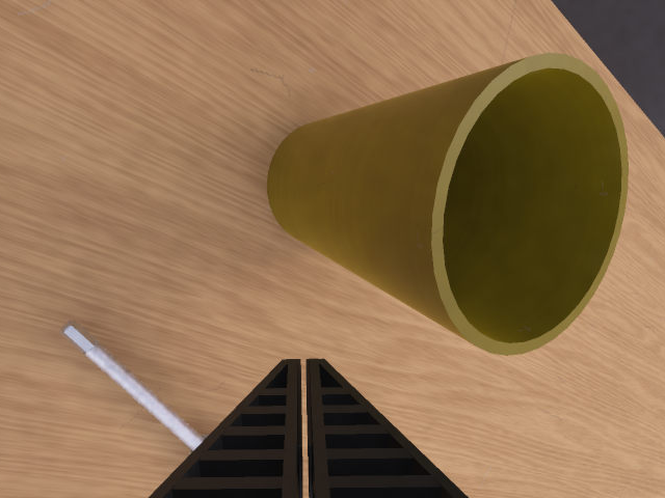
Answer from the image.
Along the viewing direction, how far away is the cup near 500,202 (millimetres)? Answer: 154 mm
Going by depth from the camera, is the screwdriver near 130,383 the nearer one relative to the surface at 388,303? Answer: Yes
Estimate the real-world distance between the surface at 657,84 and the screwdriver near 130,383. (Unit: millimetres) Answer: 826 mm
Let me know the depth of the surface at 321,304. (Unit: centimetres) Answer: 19.9 cm
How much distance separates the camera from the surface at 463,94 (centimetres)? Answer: 10.0 cm
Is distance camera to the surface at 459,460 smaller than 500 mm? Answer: Yes
